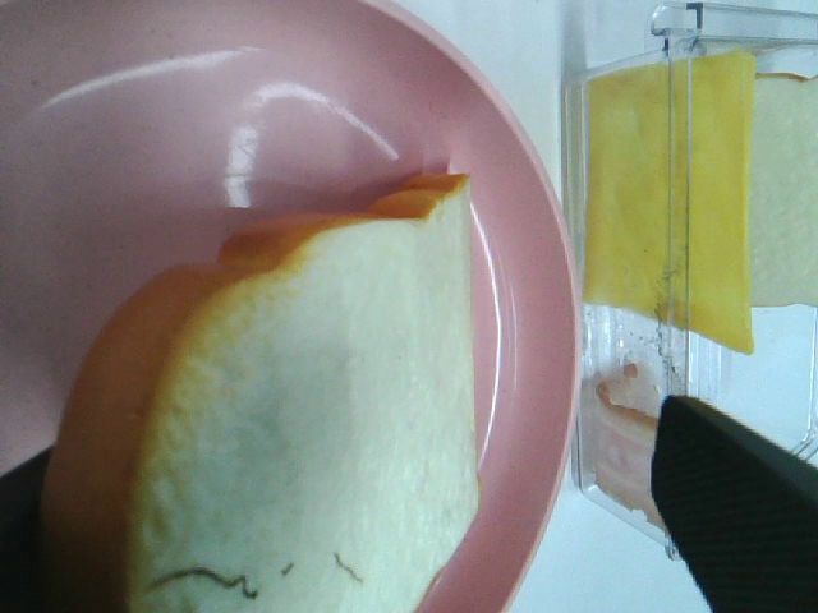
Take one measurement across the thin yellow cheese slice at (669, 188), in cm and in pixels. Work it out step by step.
True span ≈ 8.2 cm
Opposite edges: (668, 320), (670, 67)
Span in pixels = √((670 − 668)² + (320 − 67)²) = 253 px
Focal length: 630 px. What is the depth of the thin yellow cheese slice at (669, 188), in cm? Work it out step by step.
Depth = focal length × true span / span in pixels = 630 × 8.2 / 253 = 20.4 cm
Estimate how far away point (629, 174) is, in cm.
22.4
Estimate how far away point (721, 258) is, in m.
0.19
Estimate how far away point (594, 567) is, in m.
0.29
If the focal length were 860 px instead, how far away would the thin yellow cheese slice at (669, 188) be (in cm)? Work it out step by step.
Depth = focal length × true span / span in pixels = 860 × 8.2 / 253 = 27.9 cm
